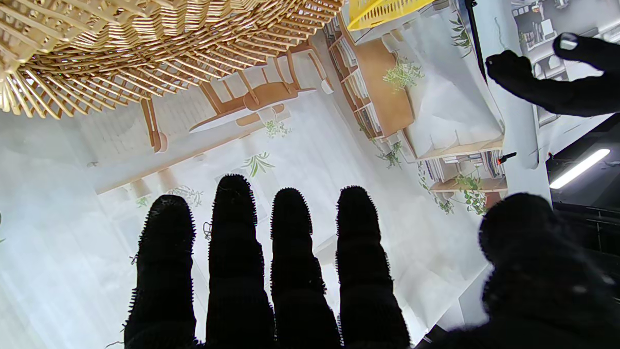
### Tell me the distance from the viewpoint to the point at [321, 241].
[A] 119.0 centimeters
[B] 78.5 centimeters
B

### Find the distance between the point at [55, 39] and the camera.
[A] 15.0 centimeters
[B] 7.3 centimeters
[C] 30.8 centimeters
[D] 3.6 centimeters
A

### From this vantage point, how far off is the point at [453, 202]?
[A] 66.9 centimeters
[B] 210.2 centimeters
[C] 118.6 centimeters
C

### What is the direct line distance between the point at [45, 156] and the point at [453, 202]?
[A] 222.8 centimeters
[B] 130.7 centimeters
B

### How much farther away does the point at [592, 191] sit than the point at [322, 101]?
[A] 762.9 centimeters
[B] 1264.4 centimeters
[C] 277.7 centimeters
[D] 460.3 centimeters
C

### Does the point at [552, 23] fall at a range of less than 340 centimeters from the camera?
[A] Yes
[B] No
A

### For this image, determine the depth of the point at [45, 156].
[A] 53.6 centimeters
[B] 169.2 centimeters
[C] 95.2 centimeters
A

